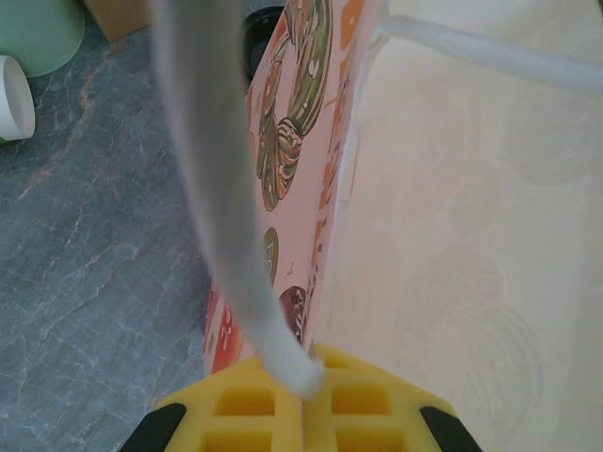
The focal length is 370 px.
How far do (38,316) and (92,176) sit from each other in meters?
0.122

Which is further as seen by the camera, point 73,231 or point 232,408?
point 73,231

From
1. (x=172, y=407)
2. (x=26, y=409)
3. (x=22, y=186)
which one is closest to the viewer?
(x=172, y=407)

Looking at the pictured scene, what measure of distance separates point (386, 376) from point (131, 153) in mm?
316

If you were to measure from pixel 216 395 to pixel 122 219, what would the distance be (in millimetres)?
286

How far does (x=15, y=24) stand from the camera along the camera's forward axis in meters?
0.273

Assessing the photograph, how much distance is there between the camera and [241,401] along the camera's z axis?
0.073 meters

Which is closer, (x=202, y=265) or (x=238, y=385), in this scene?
(x=238, y=385)

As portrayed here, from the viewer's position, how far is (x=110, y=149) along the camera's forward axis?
32.3cm

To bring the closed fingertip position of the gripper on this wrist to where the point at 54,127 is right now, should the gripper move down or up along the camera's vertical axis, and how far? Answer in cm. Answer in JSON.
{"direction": "up", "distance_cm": 12.0}

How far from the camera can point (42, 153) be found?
0.312 m

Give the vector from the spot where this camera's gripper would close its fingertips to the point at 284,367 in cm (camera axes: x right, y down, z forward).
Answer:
(-0.4, -0.6, -1.7)

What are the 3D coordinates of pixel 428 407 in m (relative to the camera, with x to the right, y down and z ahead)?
(0.023, 0.031, 0.063)

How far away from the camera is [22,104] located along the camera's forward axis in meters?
0.291

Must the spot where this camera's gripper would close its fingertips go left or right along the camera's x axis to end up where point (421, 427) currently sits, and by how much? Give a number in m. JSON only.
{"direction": "right", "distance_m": 0.018}

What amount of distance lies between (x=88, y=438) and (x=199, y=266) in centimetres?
15.8

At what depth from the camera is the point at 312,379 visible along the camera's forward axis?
7.2 centimetres

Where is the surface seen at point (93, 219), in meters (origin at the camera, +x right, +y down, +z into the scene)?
(-0.173, -0.006, 0.313)

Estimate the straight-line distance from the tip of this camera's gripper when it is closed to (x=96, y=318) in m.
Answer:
0.270

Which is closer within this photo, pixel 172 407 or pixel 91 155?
pixel 172 407

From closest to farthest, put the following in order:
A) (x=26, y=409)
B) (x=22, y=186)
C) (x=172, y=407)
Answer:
(x=172, y=407)
(x=26, y=409)
(x=22, y=186)

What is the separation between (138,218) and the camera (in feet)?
1.048

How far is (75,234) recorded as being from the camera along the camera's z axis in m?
0.308

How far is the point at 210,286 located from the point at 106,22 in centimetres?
24.4

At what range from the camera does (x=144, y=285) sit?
313mm

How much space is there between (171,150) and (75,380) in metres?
0.207

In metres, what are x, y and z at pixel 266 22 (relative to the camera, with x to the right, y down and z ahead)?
(-0.029, -0.195, 0.350)
